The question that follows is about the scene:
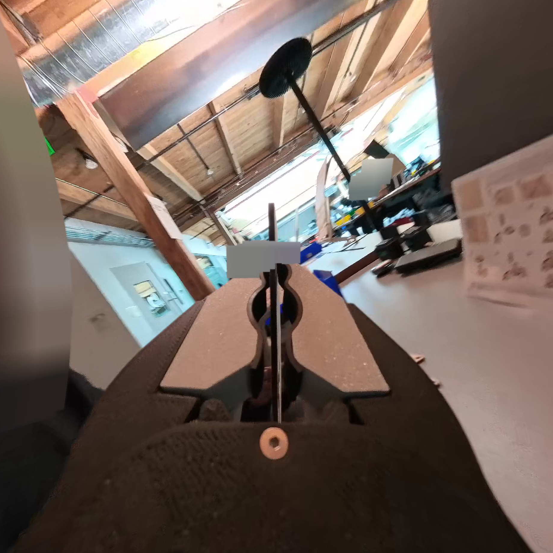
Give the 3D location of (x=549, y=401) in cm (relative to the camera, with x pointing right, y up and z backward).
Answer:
(20.6, -9.4, -18.2)

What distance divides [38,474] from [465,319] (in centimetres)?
53.0

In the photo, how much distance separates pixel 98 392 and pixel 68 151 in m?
3.81

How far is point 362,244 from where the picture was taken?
1140 mm

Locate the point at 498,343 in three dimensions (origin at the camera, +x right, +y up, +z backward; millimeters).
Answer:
(234, -71, -253)

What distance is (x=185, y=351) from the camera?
2.93 inches

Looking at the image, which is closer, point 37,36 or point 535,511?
point 535,511

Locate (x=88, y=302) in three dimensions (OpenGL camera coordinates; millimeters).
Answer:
(-2951, -418, -3785)

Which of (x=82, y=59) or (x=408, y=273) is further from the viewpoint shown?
(x=82, y=59)

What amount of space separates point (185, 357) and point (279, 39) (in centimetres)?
309.3

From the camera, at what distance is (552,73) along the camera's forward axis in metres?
0.22

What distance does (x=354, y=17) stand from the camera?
3620 mm

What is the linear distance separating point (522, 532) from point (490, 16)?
46.8 cm

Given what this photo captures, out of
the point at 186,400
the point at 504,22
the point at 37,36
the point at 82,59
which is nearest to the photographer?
the point at 186,400

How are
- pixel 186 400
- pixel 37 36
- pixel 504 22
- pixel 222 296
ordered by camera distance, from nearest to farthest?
pixel 186 400
pixel 222 296
pixel 504 22
pixel 37 36

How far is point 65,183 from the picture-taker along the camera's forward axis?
336.1cm

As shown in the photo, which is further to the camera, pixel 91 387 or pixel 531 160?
pixel 91 387

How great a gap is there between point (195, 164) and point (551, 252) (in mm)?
5579

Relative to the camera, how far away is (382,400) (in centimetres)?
6.2

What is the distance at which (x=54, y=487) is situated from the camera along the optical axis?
0.855 ft

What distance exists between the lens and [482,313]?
1.009 feet

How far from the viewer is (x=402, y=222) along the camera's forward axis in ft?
8.88

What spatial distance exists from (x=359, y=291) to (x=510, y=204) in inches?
16.35
